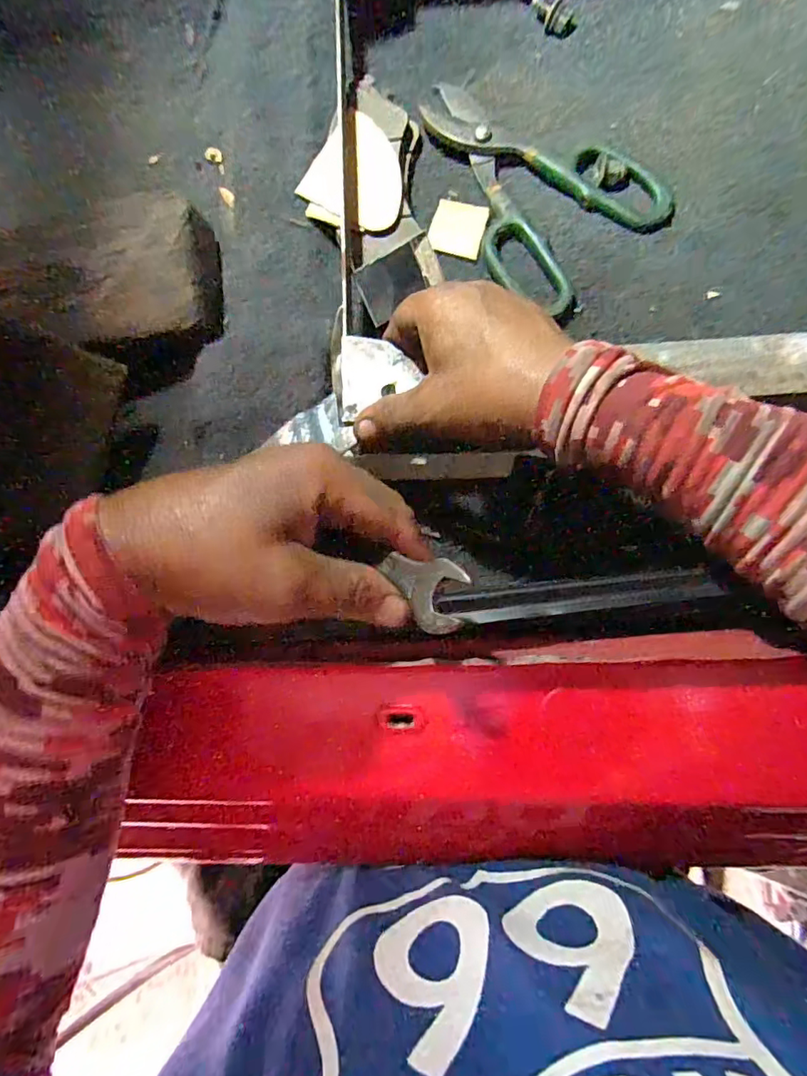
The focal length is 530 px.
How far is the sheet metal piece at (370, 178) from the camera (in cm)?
38.1
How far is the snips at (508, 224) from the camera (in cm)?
38.9
